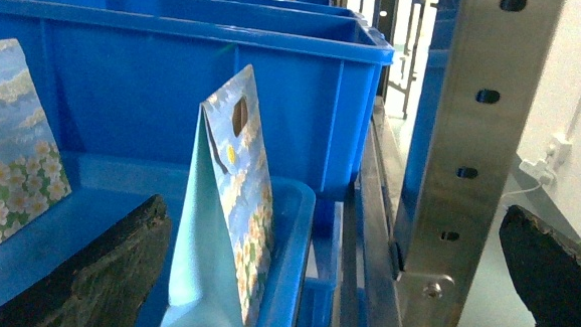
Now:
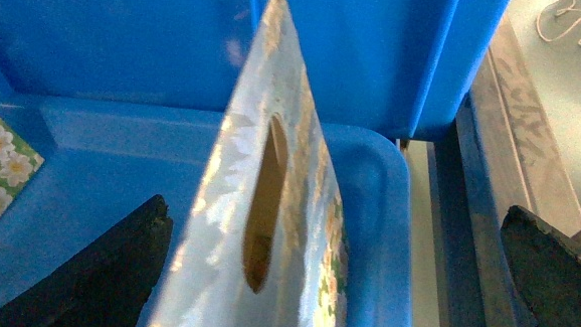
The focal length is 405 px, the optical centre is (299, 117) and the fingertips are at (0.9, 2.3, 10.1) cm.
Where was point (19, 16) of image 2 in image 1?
[83, 103]
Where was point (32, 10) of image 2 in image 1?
[92, 100]
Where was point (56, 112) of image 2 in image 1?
[89, 161]
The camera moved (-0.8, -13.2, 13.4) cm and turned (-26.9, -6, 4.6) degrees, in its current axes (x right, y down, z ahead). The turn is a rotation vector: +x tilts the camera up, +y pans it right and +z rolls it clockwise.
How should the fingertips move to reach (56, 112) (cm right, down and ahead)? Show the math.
Same point in image 1: (89, 161)
Lens distortion: small
With the camera's turn undone = (89, 161) rotated by (26.9, 6, -4.6) degrees = (128, -18)
Disparity in y = -18 - 112 = -130 px
Pixels from centre = -18 - 117 = -135 px
Depth = (focal length * move down - pixels from centre * move ahead) / disparity = (405 * (-13.2) - (-135) * 13.4) / (-130) = (-5346 - (-1809)) / (-130) = -3537 / (-130) = 27.2 cm
Right of the camera = (x - centre x) * depth / focal length = (56 - 299) * 27.2 / 405 = -16.3 cm
Down from the camera = (y - centre y) * depth / focal length = (112 - 117) * 27.2 / 405 = -0.3 cm
From the fingertips = (right, down, depth) - fingertips = (-16.3, -0.3, 27.2) - (0.9, 2.3, 10.1) = (-17.2, -2.6, 17.1) cm
Would the fingertips close on that exact spot? no
